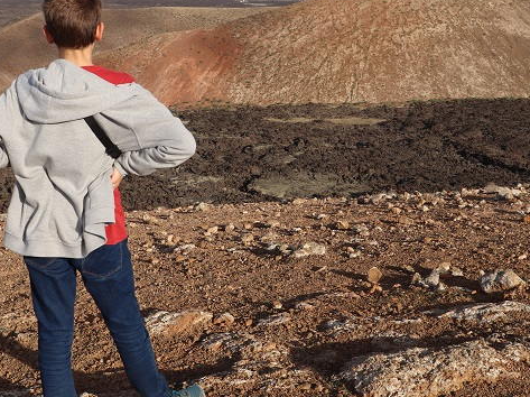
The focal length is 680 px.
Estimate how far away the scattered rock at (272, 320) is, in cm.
437.1
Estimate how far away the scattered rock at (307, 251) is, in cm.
606.6
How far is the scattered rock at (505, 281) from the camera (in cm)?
476.2
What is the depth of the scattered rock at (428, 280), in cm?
491.4
